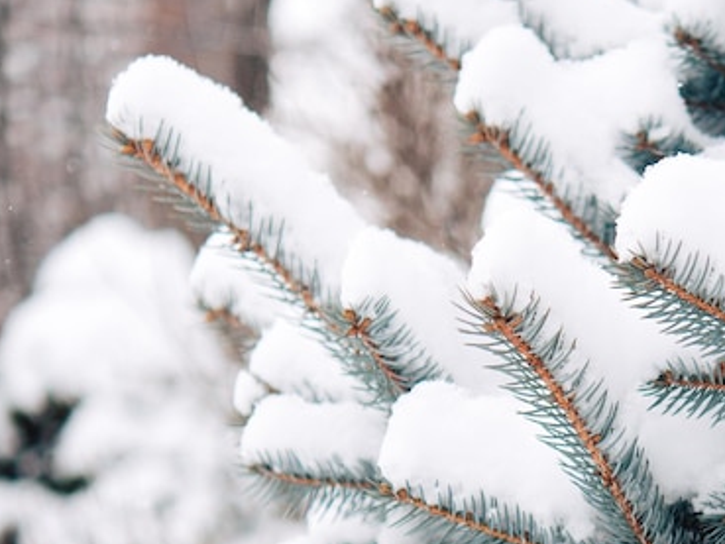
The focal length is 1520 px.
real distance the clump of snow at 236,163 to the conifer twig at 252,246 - 0.036 m.
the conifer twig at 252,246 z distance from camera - 0.655 m.
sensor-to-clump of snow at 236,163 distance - 0.647 m.
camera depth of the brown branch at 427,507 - 0.604 m.
